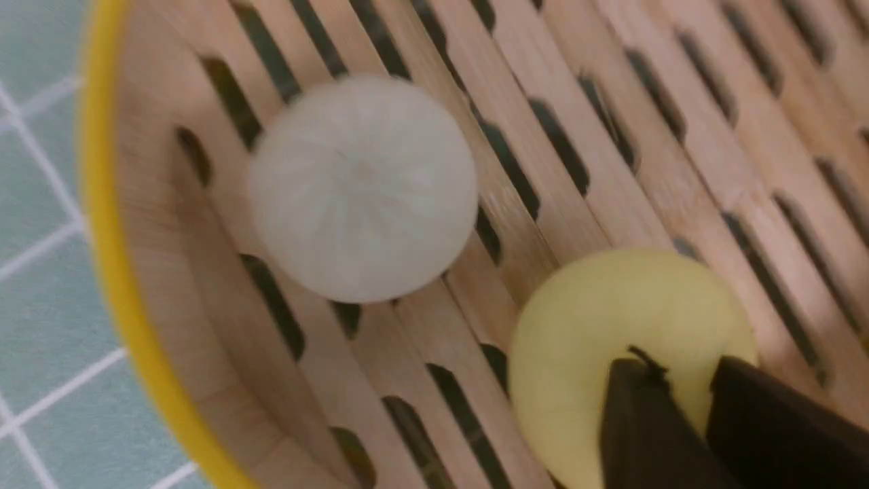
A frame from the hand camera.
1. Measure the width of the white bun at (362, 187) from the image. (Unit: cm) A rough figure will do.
5
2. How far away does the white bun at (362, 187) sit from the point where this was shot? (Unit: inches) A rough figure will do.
5
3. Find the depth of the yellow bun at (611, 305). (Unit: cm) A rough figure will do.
12
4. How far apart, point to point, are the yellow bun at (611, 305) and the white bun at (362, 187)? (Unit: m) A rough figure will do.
0.06
